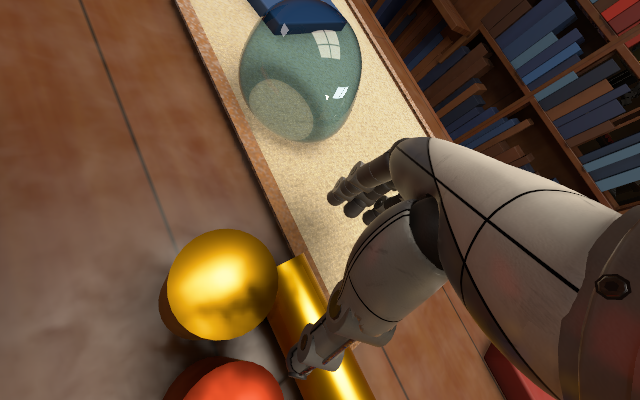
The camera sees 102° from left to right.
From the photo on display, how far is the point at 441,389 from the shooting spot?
0.928ft

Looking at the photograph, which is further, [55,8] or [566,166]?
[566,166]

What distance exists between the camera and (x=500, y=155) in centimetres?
194.5

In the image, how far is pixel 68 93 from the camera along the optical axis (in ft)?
0.676

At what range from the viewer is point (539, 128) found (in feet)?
6.229

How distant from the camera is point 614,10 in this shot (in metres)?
1.391

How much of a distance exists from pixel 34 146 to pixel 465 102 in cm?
237.2

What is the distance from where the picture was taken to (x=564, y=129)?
1649mm

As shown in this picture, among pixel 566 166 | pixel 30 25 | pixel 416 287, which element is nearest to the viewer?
pixel 416 287

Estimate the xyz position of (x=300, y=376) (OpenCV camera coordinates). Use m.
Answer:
(-0.010, 0.095, 0.140)

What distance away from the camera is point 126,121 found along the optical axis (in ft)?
0.725

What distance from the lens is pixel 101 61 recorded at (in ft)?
0.756

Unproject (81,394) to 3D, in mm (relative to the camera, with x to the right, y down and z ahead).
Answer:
(-135, 110, 147)

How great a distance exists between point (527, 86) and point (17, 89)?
7.635 ft

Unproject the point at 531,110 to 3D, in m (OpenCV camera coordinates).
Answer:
(1.549, -0.655, 1.906)

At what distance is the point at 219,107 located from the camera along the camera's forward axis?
0.278 m

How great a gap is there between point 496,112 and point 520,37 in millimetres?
475

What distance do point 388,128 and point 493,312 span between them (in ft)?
1.341

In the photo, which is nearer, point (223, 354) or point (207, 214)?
point (223, 354)

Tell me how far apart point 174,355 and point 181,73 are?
0.258m

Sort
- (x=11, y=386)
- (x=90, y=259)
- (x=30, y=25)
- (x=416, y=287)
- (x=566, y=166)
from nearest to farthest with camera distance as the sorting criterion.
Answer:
1. (x=416, y=287)
2. (x=11, y=386)
3. (x=90, y=259)
4. (x=30, y=25)
5. (x=566, y=166)

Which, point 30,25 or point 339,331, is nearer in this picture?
point 339,331

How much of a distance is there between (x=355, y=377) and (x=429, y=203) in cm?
16.4
